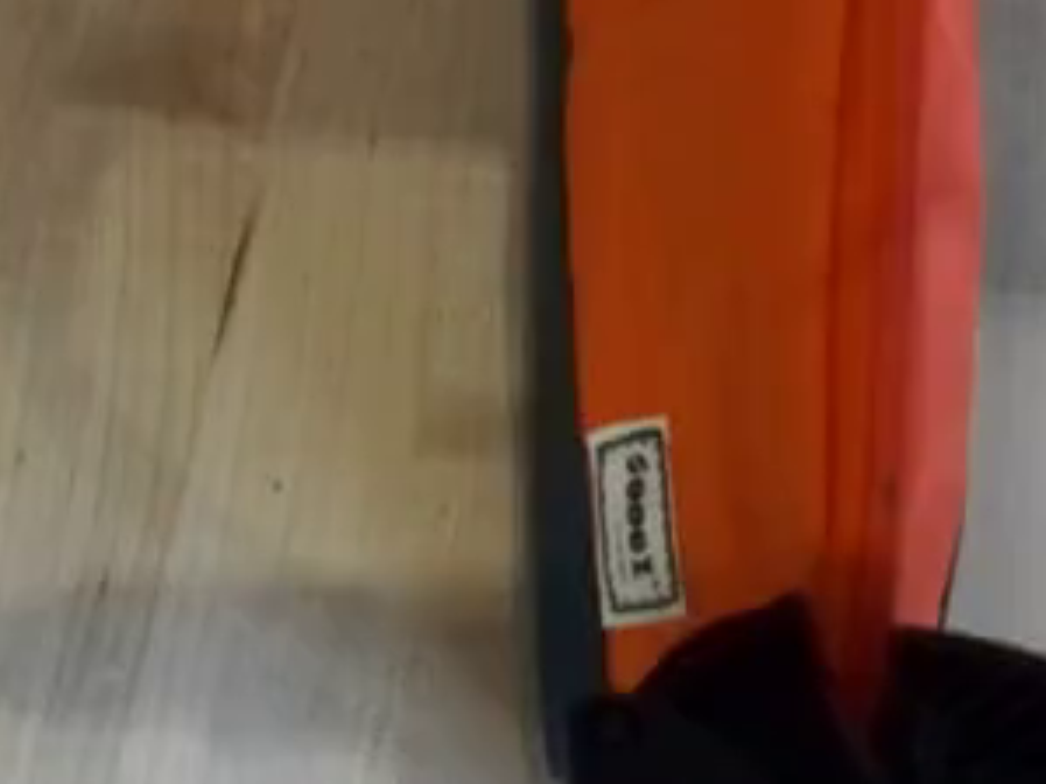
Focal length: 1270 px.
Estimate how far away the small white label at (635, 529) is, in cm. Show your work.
True span: about 3.7 cm
Endpoints: (627, 422), (643, 625)
Span in the image = sqrt((643 - 627)^2 + (625 - 422)^2) = 204 px
Depth = focal length * true span / span in the image = 1270 * 3.7 / 204 = 23.0 cm
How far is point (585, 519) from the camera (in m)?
0.275
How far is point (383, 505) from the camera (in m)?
0.271
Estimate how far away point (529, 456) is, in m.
0.277
